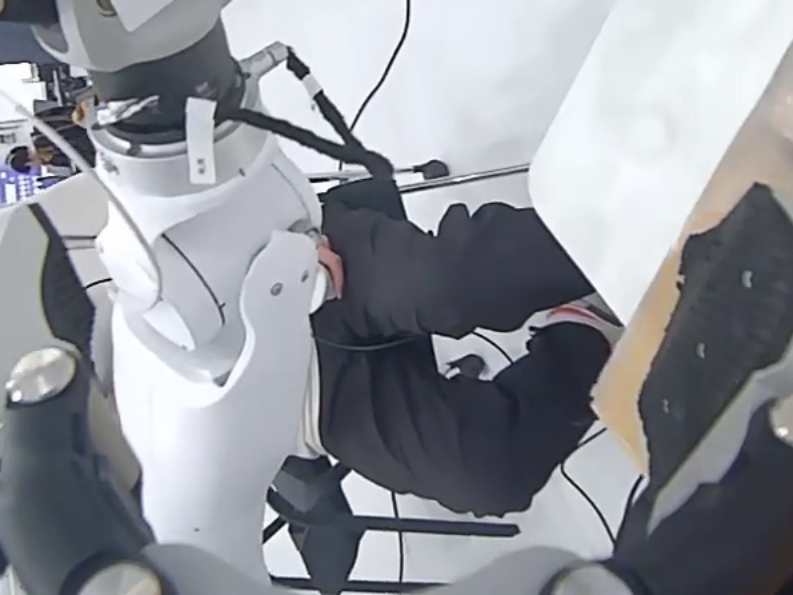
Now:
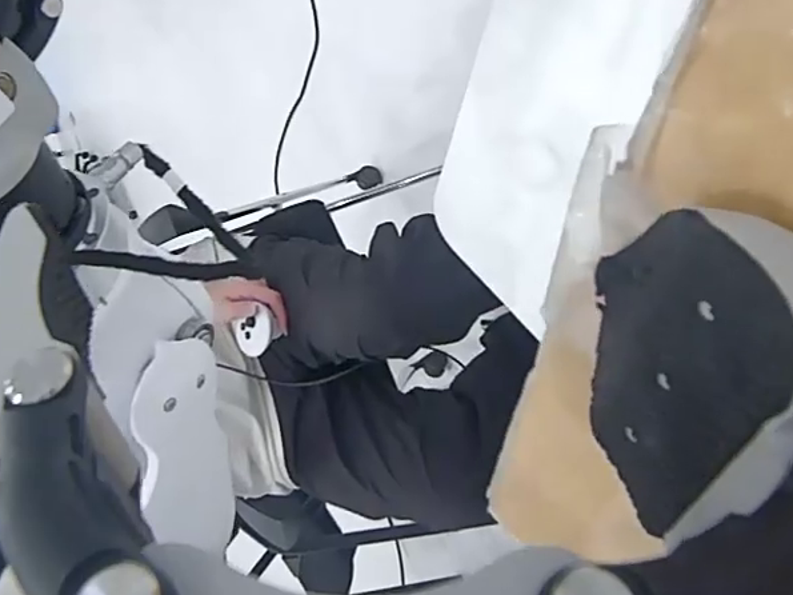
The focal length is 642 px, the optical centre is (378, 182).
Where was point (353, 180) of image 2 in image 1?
[419, 171]
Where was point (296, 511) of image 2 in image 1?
[323, 473]
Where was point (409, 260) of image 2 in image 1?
[477, 242]
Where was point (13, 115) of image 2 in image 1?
out of view
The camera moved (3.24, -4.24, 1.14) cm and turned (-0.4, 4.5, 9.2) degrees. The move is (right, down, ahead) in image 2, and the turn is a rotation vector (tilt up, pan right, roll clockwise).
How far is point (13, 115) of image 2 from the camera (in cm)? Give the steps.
Match in image 1: out of view, so can't triangulate
Estimated depth ≈ 21.6 cm
